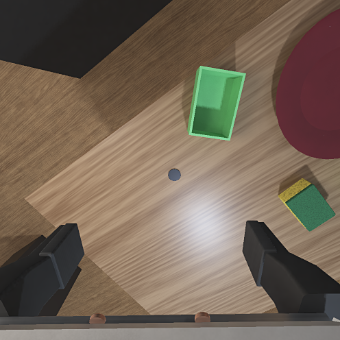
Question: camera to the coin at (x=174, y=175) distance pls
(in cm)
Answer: 36.8 cm

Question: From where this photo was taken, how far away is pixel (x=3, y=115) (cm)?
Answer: 116.2 cm

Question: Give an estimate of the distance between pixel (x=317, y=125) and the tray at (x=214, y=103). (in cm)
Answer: 18.2 cm

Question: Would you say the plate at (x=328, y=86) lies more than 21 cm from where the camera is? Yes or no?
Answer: yes

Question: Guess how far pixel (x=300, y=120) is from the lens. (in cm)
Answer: 32.5 cm

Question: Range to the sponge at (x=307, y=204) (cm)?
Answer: 34.8 cm

